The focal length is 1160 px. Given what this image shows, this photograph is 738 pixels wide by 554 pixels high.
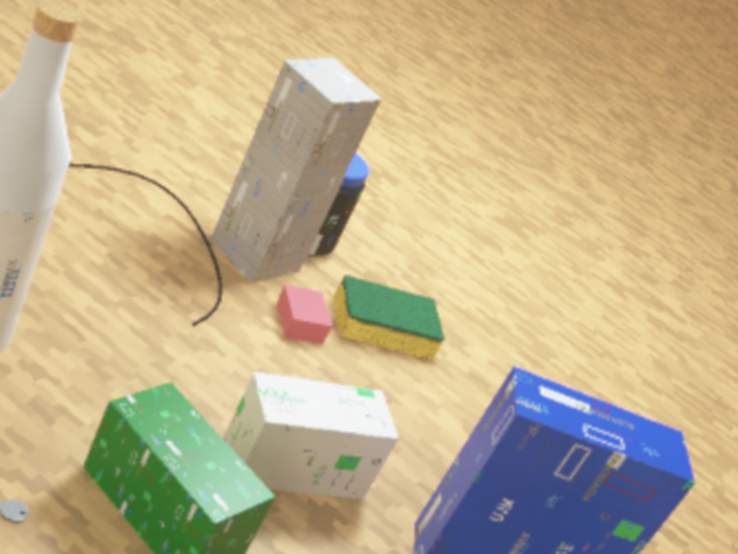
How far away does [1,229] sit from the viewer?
0.883 metres

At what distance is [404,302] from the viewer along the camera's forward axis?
1229mm

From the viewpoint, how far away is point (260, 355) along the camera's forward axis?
3.643 feet

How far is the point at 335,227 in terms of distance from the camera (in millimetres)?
1265

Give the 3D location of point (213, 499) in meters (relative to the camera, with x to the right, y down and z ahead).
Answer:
(-0.111, 0.160, 0.835)

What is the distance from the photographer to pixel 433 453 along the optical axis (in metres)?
1.099

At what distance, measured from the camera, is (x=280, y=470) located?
37.78 inches

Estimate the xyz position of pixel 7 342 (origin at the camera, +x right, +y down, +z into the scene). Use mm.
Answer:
(-300, 55, 974)

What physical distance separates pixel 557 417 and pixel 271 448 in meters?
0.232

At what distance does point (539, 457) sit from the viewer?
884 mm

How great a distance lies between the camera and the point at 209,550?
33.11 inches
